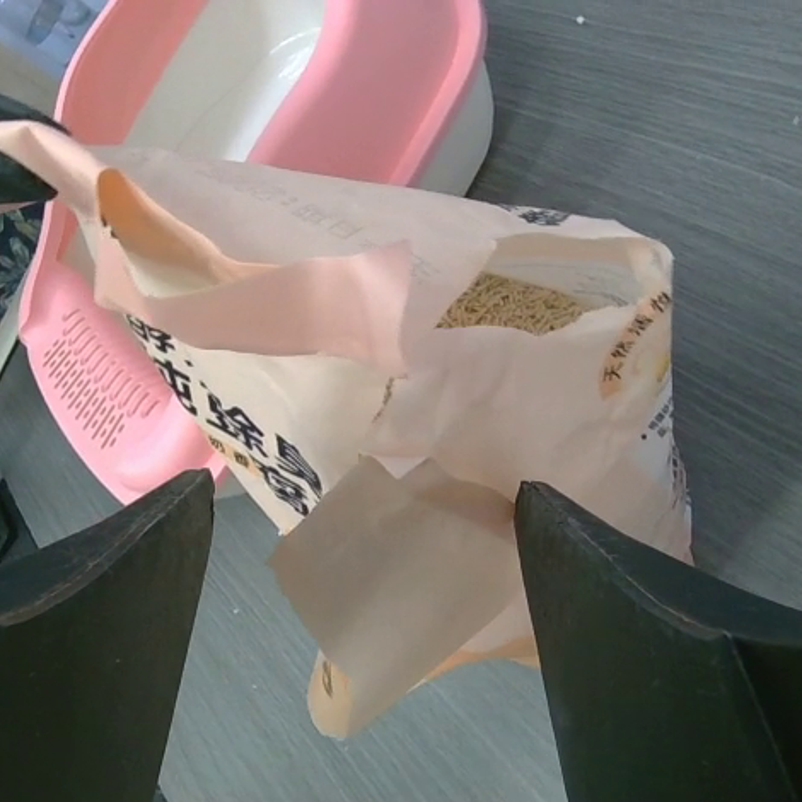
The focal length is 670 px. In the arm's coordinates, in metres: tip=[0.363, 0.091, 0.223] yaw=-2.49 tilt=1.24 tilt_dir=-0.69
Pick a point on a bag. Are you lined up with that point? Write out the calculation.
Bag: pixel (301, 323)
Spot straight below the gripper: (361, 489)
Error right in the image ≈ 0.011 m, after correcting for the viewing angle (in raw pixels, the point is left of the landing spot)
Error up in the image ≈ 0.023 m
Image right, in the arm's axes = (cos(yaw), sin(yaw)) = (cos(-2.49), sin(-2.49)) = (-0.795, -0.606)
Image up, in the arm's axes = (-sin(yaw), cos(yaw)) = (0.606, -0.795)
Move = error right × image right + error up × image up = 0.011 × (-0.795, -0.606) + 0.023 × (0.606, -0.795) = (0.005, -0.025) m
Goal = tip + move = (0.363, 0.091) + (0.005, -0.025) = (0.368, 0.066) m
Distance to move = √(0.005² + (-0.025)²) = 0.025 m
Lined up (within 0.02 m)? 0.025 ≥ 0.02, so no
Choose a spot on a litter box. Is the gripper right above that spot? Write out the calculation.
Litter box: pixel (359, 89)
Spot straight below the gripper: (361, 489)
Error right in the image ≈ -0.062 m
Error up in the image ≈ 0.207 m
Image right, in the arm's axes = (cos(yaw), sin(yaw)) = (cos(-2.49), sin(-2.49)) = (-0.795, -0.606)
Image up, in the arm's axes = (-sin(yaw), cos(yaw)) = (0.606, -0.795)
Move = error right × image right + error up × image up = -0.062 × (-0.795, -0.606) + 0.207 × (0.606, -0.795) = (0.175, -0.127) m
Goal = tip + move = (0.363, 0.091) + (0.175, -0.127) = (0.538, -0.036) m
Distance to move = √(0.175² + (-0.127)²) = 0.216 m
Lined up (within 0.02 m)? 0.216 ≥ 0.02, so no
